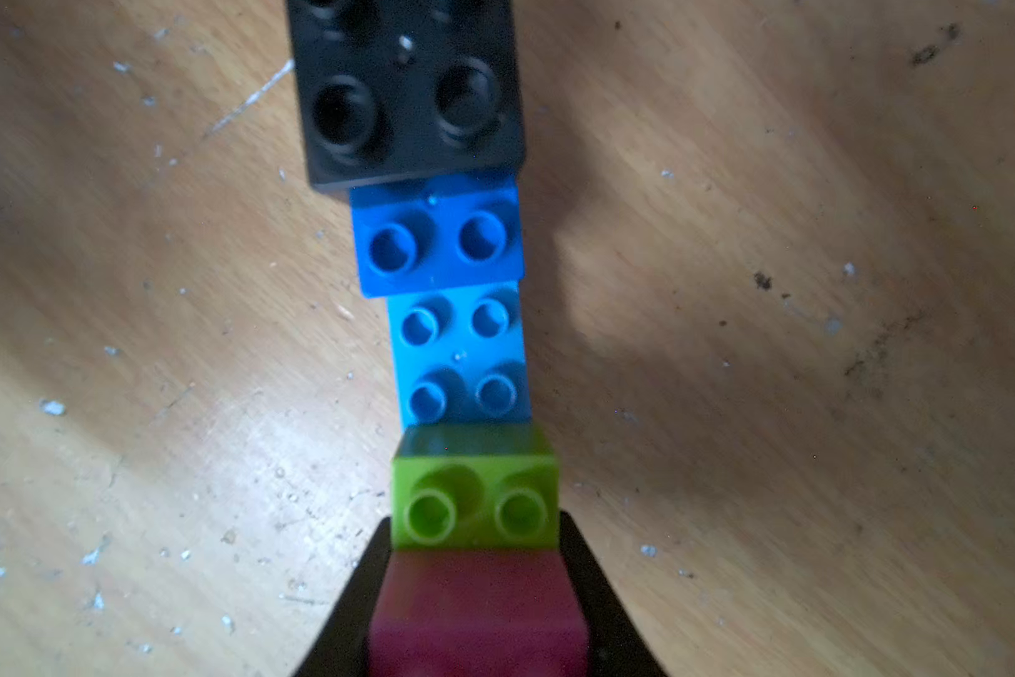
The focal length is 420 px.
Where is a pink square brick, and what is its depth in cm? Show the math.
Location: (476, 614)
Edge pixels: (373, 613), (582, 613)
Span in the image = 582 - 373 = 209 px
Actual span: about 2.9 cm
Distance = focal length * actual span / span in the image = 420 * 2.9 / 209 = 5.8 cm
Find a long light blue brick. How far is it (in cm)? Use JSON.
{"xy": [460, 355], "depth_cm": 8.7}
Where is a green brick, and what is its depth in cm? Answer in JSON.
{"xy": [473, 498], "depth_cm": 7.1}
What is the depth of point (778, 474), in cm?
11.6
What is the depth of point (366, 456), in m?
0.122
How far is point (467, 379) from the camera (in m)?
0.088
